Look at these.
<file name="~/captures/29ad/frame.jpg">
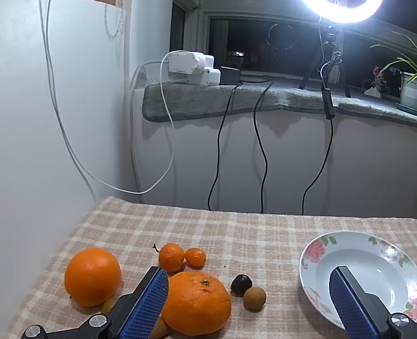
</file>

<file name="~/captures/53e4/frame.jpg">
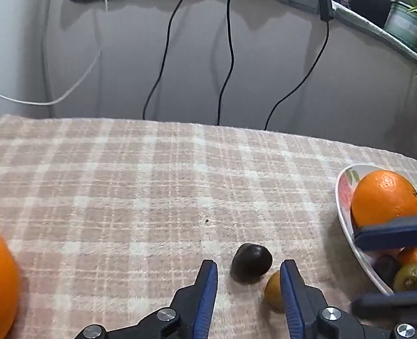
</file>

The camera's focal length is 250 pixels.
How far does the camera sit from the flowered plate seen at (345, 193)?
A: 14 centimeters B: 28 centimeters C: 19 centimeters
C
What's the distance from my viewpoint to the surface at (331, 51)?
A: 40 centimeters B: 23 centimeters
A
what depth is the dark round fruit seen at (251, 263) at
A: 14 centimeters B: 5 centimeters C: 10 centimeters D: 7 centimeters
A
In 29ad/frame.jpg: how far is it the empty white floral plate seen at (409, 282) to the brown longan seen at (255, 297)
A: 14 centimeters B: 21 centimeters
B
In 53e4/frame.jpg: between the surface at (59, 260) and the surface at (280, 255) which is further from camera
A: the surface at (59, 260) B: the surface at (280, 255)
B
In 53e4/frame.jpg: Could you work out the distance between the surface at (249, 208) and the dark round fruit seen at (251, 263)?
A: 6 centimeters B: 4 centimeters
A
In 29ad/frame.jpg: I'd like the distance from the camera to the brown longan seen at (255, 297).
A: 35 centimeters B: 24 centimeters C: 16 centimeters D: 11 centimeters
B
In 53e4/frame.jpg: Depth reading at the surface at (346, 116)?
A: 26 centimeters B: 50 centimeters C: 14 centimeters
B
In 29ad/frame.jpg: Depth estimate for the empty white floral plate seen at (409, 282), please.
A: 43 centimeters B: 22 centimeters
B
